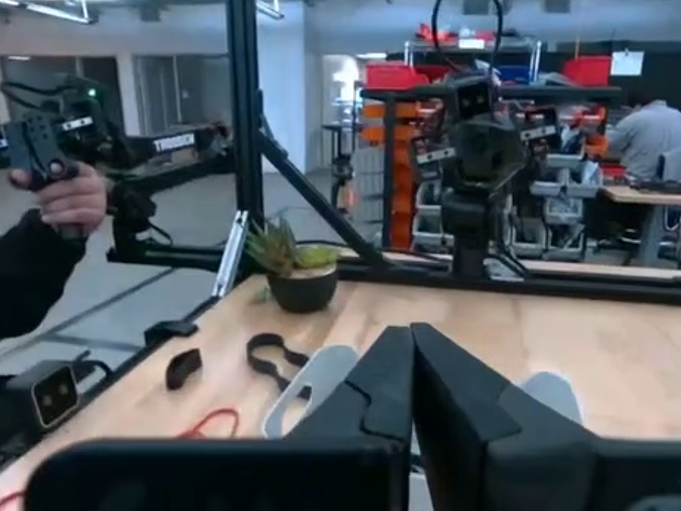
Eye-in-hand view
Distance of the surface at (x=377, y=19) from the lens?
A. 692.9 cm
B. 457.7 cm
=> B. 457.7 cm
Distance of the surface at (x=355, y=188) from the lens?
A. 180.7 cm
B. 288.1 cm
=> B. 288.1 cm
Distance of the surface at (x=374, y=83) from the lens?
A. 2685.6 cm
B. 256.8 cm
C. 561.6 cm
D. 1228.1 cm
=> B. 256.8 cm
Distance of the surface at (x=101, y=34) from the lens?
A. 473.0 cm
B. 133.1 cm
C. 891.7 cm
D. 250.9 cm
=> A. 473.0 cm
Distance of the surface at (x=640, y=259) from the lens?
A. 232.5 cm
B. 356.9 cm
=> A. 232.5 cm
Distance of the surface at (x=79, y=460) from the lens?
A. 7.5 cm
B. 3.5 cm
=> B. 3.5 cm
